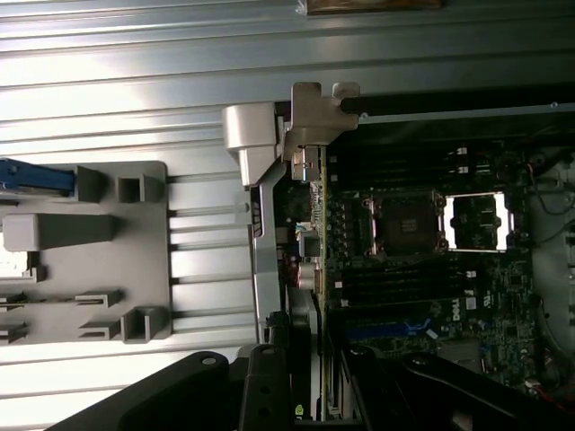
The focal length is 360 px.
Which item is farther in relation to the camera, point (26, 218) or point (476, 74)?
point (476, 74)

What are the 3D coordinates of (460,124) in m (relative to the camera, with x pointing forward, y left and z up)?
(0.293, -0.145, 0.080)

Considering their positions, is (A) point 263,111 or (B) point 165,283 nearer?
(A) point 263,111

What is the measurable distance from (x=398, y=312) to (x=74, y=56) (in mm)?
480

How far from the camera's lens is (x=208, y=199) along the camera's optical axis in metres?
0.414

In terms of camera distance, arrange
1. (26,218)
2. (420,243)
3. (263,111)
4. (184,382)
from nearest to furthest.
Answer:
(184,382)
(263,111)
(26,218)
(420,243)

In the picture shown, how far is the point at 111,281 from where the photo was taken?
40.9 centimetres

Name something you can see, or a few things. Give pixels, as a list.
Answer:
- gpu [306, 192]

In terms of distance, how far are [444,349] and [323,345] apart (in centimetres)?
32.7

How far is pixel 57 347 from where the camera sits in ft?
1.365

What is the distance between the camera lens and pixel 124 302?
409 mm

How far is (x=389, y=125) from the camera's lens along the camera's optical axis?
0.273m

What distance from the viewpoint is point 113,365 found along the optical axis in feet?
1.365

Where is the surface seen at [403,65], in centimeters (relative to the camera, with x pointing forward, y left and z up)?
(41.2, -13.8, 18.2)

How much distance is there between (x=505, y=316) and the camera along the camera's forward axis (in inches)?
15.93

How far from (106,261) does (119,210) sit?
6.1 centimetres

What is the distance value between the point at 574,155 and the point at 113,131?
547mm

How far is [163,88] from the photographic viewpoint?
1.353 feet
